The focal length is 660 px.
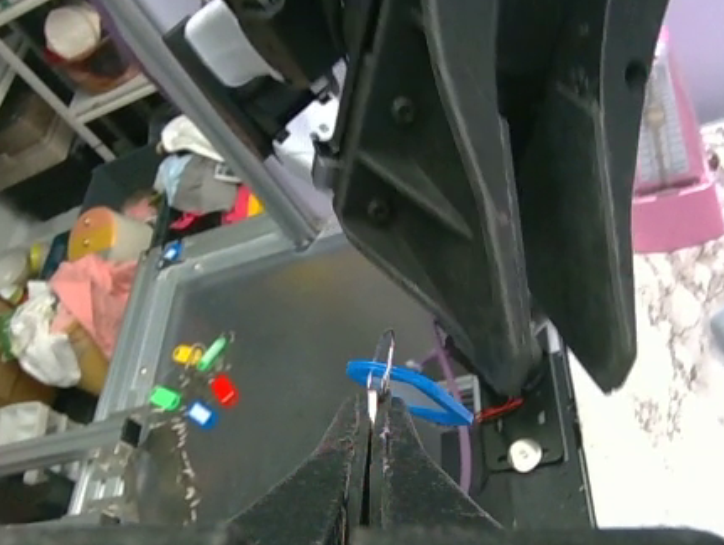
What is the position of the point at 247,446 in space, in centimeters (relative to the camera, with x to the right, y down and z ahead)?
(-12.3, 18.9, 71.2)

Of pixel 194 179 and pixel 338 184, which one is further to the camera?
pixel 194 179

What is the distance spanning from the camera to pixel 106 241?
2.193 m

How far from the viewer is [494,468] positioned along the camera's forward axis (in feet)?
1.855

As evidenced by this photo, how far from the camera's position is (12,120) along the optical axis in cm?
245.9

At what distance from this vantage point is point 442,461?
1.956ft

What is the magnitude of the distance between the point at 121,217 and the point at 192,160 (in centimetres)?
32.7

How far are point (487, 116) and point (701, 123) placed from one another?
685 mm

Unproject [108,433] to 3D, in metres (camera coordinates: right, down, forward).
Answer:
(-0.301, 0.191, 0.789)

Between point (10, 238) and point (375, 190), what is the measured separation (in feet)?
9.703

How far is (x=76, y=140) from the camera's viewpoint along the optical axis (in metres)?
2.662

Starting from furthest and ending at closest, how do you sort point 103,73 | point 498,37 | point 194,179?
point 103,73 → point 194,179 → point 498,37

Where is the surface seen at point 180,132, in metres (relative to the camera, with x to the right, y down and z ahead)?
(-0.585, -0.451, 2.220)

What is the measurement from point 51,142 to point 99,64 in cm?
37.9

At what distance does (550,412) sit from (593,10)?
1.511 ft

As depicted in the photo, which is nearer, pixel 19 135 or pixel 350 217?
pixel 350 217

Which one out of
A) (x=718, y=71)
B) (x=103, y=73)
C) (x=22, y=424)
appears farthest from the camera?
(x=103, y=73)

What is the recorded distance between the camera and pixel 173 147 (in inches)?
88.02

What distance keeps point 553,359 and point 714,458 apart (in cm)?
16.6

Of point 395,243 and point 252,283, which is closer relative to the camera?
point 395,243

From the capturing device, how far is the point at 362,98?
17.9cm

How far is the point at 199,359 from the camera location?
2.704 ft

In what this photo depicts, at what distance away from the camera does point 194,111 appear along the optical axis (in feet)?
2.380
